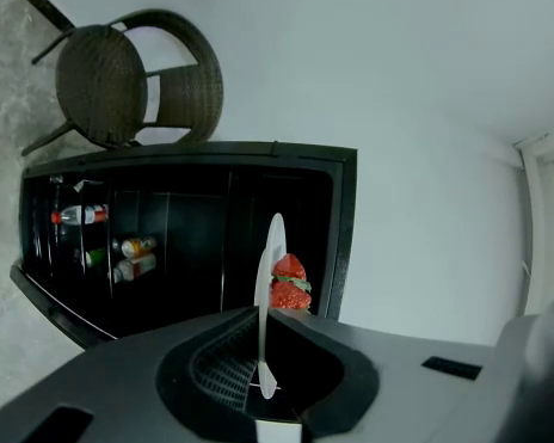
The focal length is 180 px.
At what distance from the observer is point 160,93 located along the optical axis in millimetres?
559

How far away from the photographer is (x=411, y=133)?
777mm

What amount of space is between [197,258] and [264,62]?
2.808ft

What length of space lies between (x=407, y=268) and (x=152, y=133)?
1301 millimetres

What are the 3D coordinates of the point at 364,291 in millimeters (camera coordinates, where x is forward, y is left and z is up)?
(782, -415, -328)

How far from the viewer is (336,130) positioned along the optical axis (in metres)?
0.797

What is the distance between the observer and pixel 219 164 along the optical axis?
239 millimetres

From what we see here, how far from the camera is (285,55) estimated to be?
59.9 cm

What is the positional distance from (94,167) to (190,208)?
11.62 inches

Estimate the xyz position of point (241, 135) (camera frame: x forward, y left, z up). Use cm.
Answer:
(82.2, 16.7, 42.4)

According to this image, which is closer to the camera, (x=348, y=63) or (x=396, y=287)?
(x=348, y=63)

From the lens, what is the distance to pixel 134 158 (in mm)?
243

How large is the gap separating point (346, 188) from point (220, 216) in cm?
38.8

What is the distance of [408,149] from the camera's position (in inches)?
30.72

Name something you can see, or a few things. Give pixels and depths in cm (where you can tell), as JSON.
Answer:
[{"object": "open fridge", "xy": [186, 233], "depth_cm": 52.8}, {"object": "plate", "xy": [271, 257]}, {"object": "strawberries", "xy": [289, 288], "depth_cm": 12.2}]

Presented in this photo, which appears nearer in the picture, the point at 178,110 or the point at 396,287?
the point at 178,110

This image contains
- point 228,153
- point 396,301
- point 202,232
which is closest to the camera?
point 228,153

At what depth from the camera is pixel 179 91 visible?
0.563 meters
